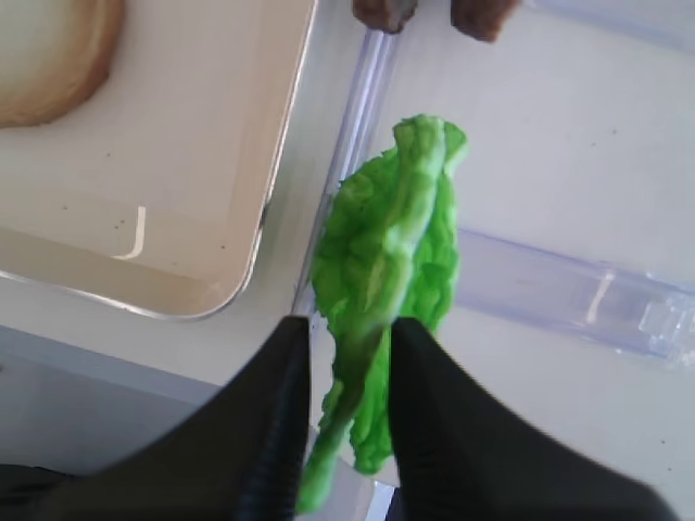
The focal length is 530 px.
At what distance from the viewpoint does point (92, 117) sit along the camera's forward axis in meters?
0.223

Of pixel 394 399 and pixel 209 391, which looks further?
pixel 209 391

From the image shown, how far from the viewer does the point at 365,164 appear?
215 mm

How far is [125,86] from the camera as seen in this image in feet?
0.724

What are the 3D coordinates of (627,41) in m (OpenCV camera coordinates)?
(0.111, -0.081, 0.214)

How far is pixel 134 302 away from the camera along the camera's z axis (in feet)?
0.708

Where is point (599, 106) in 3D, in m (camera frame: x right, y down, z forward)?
(0.102, -0.056, 0.219)

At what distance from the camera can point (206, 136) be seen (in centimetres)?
22.4

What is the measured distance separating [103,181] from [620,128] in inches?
8.60

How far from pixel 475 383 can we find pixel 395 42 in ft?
0.550

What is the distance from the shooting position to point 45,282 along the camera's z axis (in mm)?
216

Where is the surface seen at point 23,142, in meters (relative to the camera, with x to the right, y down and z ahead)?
(-0.138, -0.043, 0.226)

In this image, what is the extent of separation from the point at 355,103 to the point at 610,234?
12.3 centimetres

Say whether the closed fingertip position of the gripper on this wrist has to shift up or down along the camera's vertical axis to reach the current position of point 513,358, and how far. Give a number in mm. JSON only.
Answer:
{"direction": "down", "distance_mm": 27}

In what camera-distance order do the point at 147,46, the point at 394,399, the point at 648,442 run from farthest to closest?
the point at 648,442
the point at 147,46
the point at 394,399

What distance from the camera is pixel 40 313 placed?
242mm

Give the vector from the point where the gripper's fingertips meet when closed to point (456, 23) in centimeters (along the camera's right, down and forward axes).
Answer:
(3.4, -9.4, 4.5)

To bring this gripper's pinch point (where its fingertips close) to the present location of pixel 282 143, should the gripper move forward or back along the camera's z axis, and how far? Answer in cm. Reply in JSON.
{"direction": "forward", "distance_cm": 9.0}

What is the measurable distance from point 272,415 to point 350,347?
0.048 metres

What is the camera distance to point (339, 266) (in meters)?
0.218

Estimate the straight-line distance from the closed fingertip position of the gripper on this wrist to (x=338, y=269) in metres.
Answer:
0.097

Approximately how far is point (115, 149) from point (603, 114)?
0.204 m

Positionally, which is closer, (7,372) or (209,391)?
(209,391)

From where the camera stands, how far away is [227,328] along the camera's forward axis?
24.2 centimetres

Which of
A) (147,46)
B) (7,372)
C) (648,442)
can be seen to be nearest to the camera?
(147,46)

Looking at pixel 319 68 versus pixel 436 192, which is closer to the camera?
pixel 436 192

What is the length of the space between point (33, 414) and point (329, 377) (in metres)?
0.383
